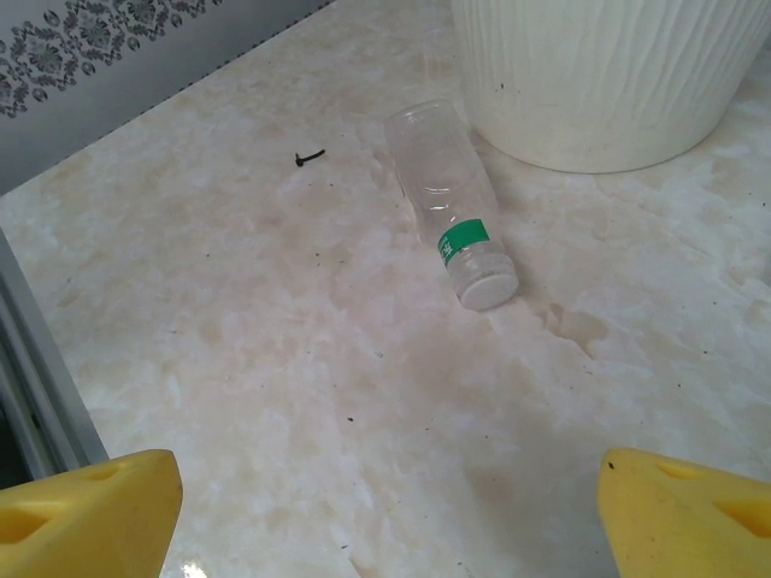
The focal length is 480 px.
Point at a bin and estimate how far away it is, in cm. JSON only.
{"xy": [602, 84], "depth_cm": 30.5}
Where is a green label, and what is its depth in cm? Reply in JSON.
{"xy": [463, 240], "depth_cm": 30.1}
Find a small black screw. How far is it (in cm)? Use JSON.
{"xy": [302, 160], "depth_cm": 43.9}
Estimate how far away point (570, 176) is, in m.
0.375
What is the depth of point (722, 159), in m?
0.358
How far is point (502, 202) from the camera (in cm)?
37.1
